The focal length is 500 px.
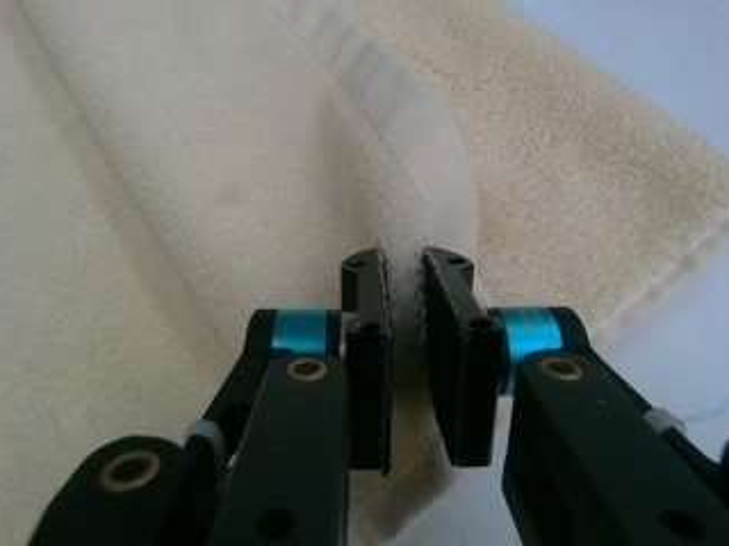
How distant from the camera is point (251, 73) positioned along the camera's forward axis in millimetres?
169

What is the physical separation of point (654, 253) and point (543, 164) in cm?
4.1

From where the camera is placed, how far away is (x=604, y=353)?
11.7cm

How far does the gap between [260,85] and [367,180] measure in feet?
0.20

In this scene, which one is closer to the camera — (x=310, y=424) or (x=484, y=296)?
(x=310, y=424)

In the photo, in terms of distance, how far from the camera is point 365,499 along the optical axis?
9.0 cm

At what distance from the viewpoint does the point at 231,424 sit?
0.232 ft

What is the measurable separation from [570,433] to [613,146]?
0.367ft

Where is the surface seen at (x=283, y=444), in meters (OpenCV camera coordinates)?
(-0.009, 0.020, 0.056)

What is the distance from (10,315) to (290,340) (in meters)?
0.09

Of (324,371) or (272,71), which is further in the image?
(272,71)

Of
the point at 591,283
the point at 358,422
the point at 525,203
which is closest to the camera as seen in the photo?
the point at 358,422

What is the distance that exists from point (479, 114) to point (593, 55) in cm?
4.8

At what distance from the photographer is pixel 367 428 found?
0.08 metres

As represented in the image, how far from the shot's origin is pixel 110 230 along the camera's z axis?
13.6 cm

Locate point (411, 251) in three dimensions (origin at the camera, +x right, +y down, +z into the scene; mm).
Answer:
(11, -5, 119)

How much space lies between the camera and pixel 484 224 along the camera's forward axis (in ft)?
0.45

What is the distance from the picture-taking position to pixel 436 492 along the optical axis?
0.09 metres

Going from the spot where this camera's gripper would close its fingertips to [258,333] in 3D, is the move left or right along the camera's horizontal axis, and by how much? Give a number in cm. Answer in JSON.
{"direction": "left", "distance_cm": 2.3}

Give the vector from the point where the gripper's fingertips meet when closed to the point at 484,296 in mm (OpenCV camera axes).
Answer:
(23, -1, 5)

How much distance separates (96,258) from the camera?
13.4 centimetres

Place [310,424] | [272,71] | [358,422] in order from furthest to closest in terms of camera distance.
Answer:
1. [272,71]
2. [358,422]
3. [310,424]

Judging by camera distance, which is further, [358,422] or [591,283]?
[591,283]

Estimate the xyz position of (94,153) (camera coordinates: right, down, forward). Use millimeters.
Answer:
(-82, -36, 147)

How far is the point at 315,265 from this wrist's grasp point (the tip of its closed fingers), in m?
0.03

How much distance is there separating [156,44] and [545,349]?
0.17 metres

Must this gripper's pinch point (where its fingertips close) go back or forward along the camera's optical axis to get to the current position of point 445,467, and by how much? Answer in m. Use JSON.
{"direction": "back", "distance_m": 0.021}
